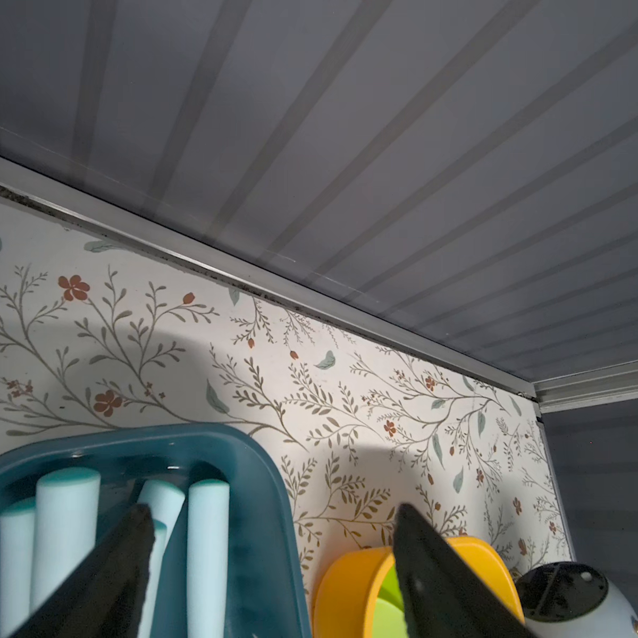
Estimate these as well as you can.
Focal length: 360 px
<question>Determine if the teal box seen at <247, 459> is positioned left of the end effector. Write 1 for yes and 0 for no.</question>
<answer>1</answer>
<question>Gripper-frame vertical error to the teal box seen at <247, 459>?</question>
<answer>7.3 centimetres down</answer>
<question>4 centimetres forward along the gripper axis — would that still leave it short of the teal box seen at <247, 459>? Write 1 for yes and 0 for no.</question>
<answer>1</answer>
